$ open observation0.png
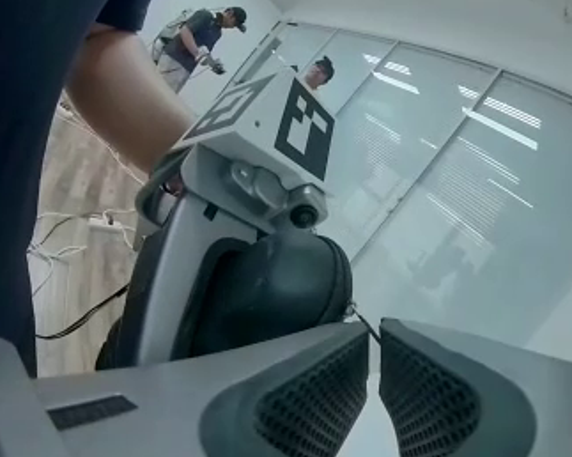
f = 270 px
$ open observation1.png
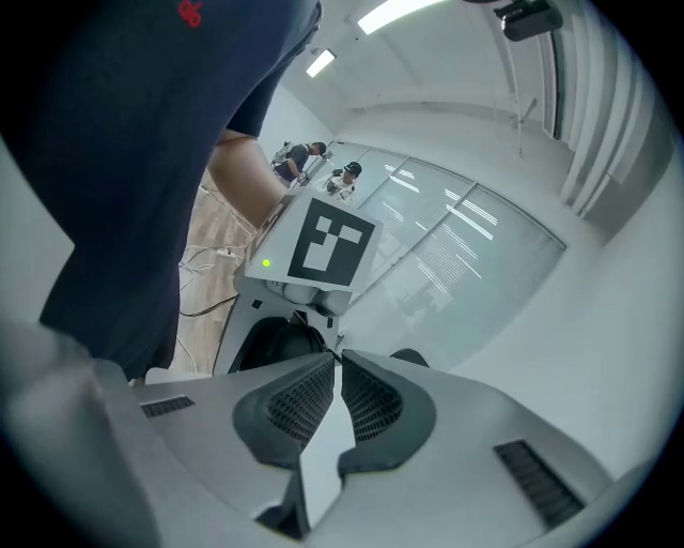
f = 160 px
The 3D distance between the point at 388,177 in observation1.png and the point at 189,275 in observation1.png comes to 106.3 inches.
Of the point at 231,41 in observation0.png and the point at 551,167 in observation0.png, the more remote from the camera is the point at 231,41 in observation0.png.
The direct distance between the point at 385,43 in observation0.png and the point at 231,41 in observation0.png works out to 110.6 inches.
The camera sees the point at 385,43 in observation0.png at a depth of 83.5 inches.
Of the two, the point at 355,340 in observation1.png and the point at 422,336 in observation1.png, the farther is the point at 355,340 in observation1.png.
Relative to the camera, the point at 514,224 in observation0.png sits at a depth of 42.9 inches.
